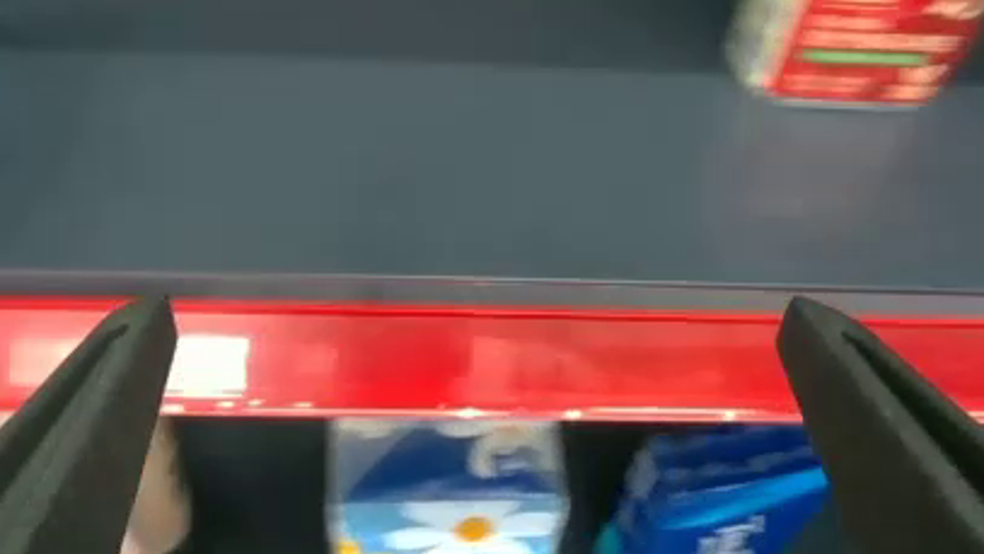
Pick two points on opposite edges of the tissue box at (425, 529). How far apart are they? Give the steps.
True size ≈ 13.0 cm
Edge pixels: (330, 529), (559, 529)
Size in pixels = 559 - 330 = 229 px
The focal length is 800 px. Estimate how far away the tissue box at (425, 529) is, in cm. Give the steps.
Depth = focal length * true size / size in pixels = 800 * 13.0 / 229 = 45.4 cm
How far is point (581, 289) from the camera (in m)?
0.247
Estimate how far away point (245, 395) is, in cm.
25.5
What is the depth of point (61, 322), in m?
0.243
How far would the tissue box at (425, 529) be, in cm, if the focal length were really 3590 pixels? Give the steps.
Depth = focal length * true size / size in pixels = 3590 * 13.0 / 229 = 203.8 cm
